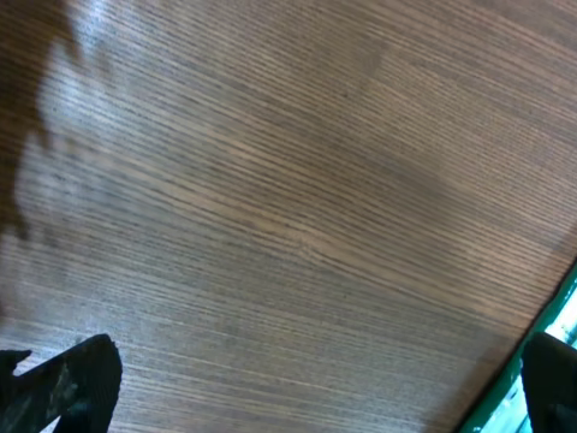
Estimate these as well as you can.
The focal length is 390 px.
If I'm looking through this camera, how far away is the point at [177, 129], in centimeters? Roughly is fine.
16 cm.
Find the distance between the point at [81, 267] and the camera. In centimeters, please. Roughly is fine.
17 cm.
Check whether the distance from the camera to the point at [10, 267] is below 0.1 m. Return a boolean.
False
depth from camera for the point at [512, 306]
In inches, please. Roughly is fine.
8 in.
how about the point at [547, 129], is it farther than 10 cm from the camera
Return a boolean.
True
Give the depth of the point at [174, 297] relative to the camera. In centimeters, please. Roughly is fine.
17 cm.
